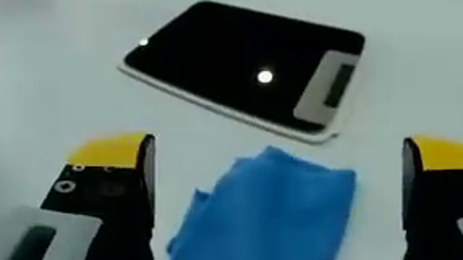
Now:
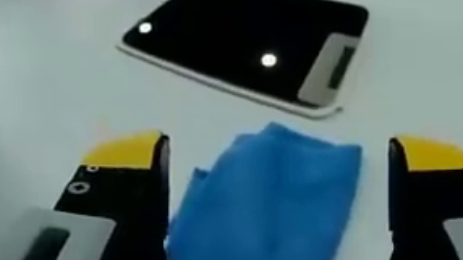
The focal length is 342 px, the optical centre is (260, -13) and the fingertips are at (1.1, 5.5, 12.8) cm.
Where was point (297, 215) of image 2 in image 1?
[294, 237]
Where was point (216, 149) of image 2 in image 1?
[216, 173]
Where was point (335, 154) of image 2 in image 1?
[331, 178]
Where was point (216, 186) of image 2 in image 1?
[216, 208]
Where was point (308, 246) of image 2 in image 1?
out of view
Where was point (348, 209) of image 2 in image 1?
[343, 230]
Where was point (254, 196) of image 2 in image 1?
[252, 218]
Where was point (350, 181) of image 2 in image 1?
[344, 204]
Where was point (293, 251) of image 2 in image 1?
out of view
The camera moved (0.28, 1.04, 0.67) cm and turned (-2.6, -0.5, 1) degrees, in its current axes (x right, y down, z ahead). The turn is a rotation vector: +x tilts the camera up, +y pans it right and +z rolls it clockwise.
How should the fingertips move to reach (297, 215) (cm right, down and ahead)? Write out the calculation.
Same point in image 1: (294, 237)
Lens distortion: too large to triangulate
Depth ~ 16.5 cm
Right of the camera ~ 2.1 cm
Down from the camera ~ 13.2 cm
Offset = (right, down, depth) - fingertips = (2.1, 13.2, 16.5) - (1.1, 5.5, 12.8) = (1.0, 7.7, 3.7) cm
Between the fingers? no
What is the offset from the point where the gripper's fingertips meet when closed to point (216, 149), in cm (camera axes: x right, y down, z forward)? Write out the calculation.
Same point in image 1: (216, 173)
Lens distortion: too large to triangulate
Depth ~ 22.5 cm
Right of the camera ~ -3.2 cm
Down from the camera ~ 11.7 cm
Offset = (right, down, depth) - fingertips = (-3.2, 11.7, 22.5) - (1.1, 5.5, 12.8) = (-4.3, 6.2, 9.7) cm
Between the fingers? no
